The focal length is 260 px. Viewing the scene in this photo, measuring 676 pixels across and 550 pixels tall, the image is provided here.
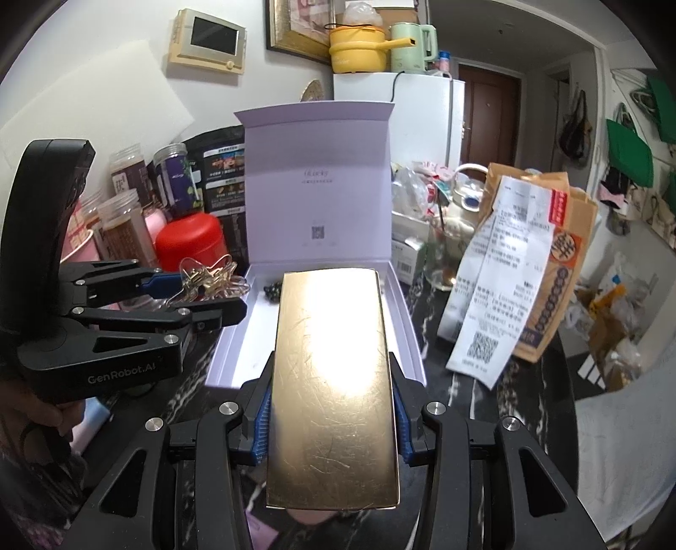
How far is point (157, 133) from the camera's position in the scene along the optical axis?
1.079 ft

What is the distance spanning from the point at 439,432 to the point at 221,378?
0.264 m

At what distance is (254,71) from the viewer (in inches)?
20.79

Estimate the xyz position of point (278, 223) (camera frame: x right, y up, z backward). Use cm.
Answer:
(-8.3, 10.0, -38.3)

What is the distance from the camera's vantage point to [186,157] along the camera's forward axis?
0.324 m

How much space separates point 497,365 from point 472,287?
0.336 feet

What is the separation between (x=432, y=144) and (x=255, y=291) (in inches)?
33.39

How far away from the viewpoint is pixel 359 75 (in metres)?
0.744

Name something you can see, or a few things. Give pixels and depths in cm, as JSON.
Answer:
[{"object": "white box", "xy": [406, 322], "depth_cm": 30.9}, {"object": "flat gold box", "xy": [334, 381], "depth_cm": 9.0}]

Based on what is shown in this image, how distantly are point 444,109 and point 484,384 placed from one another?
92.7 cm

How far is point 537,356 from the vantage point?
10.87 inches

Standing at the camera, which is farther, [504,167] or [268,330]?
[268,330]

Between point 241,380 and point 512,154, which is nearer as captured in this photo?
point 241,380

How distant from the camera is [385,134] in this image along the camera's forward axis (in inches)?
13.49

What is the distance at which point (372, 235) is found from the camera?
387 mm

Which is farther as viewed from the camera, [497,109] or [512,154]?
[512,154]

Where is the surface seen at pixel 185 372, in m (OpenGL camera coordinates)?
(-0.203, -0.115, -0.305)

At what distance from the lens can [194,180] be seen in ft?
1.189
